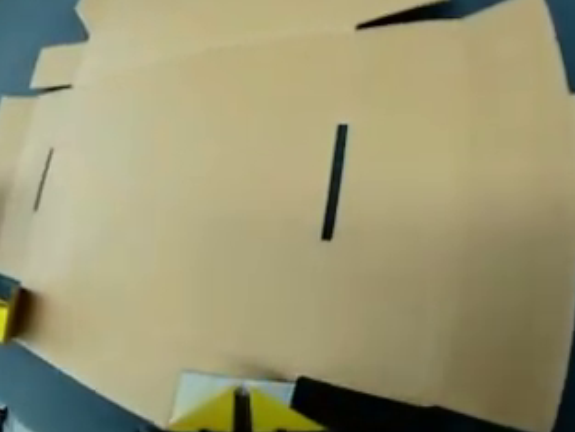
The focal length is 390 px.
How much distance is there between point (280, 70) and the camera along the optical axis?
15.9 cm

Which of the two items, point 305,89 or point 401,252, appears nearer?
point 401,252

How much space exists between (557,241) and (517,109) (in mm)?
46

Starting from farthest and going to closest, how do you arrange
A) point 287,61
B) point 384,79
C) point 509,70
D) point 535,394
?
point 287,61 > point 384,79 > point 509,70 > point 535,394

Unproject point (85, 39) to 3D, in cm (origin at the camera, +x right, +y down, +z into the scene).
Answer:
(-15.1, -14.1, 24.7)

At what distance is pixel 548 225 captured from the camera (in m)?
0.101

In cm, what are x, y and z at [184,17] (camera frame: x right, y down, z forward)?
(-5.6, -11.7, 19.8)

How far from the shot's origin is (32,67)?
28.2cm

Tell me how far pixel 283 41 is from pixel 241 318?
0.121 meters

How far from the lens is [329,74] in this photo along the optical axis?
0.487ft

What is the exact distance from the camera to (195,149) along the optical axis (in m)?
0.165

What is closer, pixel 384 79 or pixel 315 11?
pixel 384 79

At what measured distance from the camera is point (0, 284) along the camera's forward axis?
0.210 m

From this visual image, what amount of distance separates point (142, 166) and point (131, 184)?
0.011 metres

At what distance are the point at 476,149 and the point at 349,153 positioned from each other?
0.045 m

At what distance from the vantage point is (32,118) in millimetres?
242

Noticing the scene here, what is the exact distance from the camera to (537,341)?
95 mm

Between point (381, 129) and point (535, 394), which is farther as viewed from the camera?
point (381, 129)

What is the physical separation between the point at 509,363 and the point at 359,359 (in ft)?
0.161

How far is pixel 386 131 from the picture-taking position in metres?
0.133

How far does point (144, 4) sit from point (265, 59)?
12.7cm

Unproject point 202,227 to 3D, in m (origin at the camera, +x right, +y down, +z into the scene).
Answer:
(-0.034, 0.004, 0.152)

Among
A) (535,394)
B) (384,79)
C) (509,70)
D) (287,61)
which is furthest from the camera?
(287,61)
